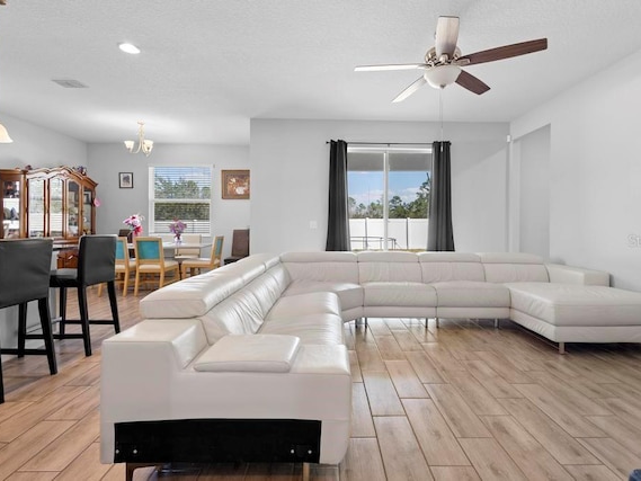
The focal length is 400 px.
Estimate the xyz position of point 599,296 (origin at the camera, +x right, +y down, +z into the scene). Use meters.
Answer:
(2.34, 0.47, 3.30)

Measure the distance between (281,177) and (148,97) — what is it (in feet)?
6.56

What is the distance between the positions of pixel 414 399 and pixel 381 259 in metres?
2.46

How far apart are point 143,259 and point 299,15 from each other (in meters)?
4.49

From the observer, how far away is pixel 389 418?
2148 millimetres

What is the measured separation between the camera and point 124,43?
140 inches

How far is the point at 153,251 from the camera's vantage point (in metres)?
6.17

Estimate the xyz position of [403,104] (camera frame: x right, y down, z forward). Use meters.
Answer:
(1.08, -1.76, 5.20)

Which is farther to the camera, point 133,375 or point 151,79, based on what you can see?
point 151,79

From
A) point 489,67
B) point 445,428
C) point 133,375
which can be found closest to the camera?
point 133,375

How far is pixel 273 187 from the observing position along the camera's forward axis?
6.03 metres

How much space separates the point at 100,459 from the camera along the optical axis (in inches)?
60.8

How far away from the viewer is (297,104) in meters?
5.27

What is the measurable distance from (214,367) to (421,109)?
15.9 feet

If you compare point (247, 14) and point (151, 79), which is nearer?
point (247, 14)

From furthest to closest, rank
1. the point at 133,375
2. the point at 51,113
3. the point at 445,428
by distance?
the point at 51,113 > the point at 445,428 > the point at 133,375

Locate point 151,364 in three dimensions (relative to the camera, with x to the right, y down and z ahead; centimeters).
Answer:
(-62, 46, 152)

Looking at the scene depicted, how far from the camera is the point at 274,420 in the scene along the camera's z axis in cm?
152

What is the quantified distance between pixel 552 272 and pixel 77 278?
183 inches

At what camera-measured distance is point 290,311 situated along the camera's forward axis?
2.97 m

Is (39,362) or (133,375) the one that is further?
(39,362)

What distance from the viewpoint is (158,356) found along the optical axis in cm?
151

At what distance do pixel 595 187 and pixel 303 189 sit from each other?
12.1ft
